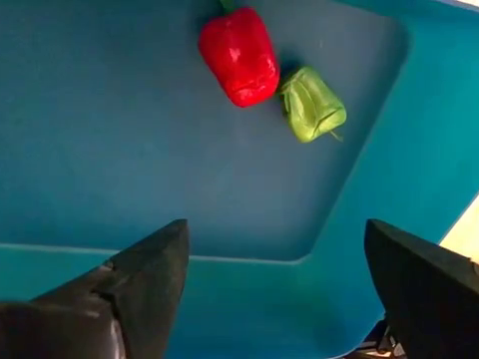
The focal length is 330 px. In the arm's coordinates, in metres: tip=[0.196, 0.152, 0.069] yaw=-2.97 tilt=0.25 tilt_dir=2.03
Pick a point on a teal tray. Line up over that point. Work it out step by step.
Teal tray: pixel (79, 150)
Going straight down, the gripper lands at: (256, 127)
Error right in the image ≈ -0.096 m
Error up in the image ≈ -0.008 m
Image right, in the arm's axes = (cos(yaw), sin(yaw)) = (cos(-2.97), sin(-2.97)) = (-0.985, -0.171)
Image up, in the arm's axes = (-sin(yaw), cos(yaw)) = (0.171, -0.985)
Move = error right · image right + error up · image up = -0.096 · (-0.985, -0.171) + (-0.008) · (0.171, -0.985) = (0.093, 0.024) m
Goal = tip + move = (0.196, 0.152) + (0.093, 0.024) = (0.289, 0.176) m
Distance to move = √(0.093² + 0.024²) = 0.096 m
Lined up before the move (within 0.02 m)? 0.096 ≥ 0.02, so no
